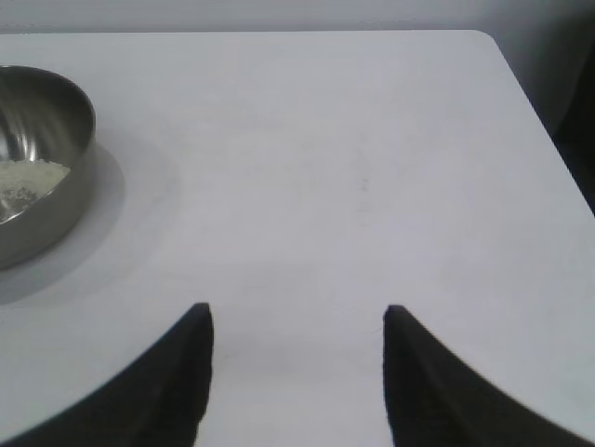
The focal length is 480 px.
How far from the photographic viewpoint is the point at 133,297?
0.375 m

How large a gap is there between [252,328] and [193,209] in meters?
0.136

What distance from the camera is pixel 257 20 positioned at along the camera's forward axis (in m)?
0.683

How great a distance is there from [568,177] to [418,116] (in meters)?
0.160

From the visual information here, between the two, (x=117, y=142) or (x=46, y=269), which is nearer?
(x=46, y=269)

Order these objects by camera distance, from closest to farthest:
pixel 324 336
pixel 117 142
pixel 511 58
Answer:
pixel 324 336, pixel 117 142, pixel 511 58

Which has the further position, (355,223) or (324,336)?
(355,223)

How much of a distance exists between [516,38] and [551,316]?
0.496 m

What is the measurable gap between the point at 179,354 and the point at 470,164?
1.429 feet

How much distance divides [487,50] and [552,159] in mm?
209

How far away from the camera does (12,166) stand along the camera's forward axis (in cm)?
45.8

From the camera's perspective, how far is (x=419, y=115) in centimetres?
53.0

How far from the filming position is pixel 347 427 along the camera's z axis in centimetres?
30.9

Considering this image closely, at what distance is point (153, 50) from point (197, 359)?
0.602 metres

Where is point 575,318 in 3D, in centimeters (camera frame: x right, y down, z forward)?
(20.6, 7.9, 36.1)

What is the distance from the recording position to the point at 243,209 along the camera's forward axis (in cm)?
43.8

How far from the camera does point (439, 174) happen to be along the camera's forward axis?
467 millimetres

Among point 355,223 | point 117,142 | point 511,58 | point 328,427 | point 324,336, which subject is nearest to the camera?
point 328,427

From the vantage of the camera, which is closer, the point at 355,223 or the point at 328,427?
the point at 328,427

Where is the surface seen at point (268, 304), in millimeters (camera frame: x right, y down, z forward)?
(-25, 71, 371)

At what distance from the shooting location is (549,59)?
0.732 m

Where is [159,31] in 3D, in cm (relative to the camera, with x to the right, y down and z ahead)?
(-20.4, -26.2, 69.3)

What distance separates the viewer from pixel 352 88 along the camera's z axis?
565mm
